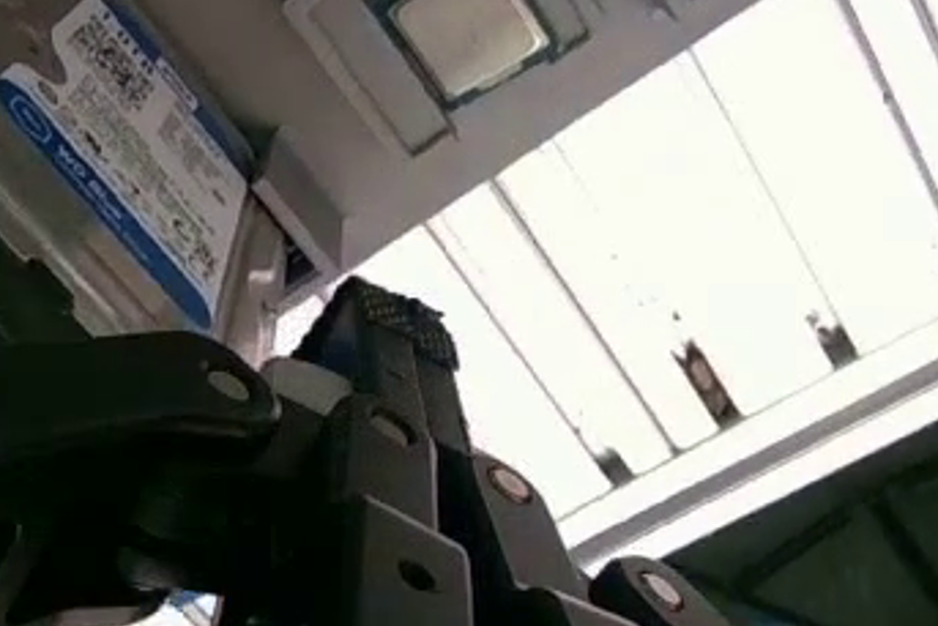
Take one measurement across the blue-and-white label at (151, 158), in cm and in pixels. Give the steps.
True size ≈ 5.5 cm
Edges: (55, 51), (230, 246)
Size in pixels = √((230 - 55)² + (246 - 51)²) = 262 px
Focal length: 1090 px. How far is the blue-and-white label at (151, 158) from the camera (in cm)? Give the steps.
Distance from the camera = focal length × true size / size in pixels = 1090 × 5.5 / 262 = 22.9 cm
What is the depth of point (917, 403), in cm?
34.9
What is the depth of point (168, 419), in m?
0.108
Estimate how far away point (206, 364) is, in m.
0.119
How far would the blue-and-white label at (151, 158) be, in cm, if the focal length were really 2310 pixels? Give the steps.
Distance from the camera = focal length × true size / size in pixels = 2310 × 5.5 / 262 = 48.5 cm
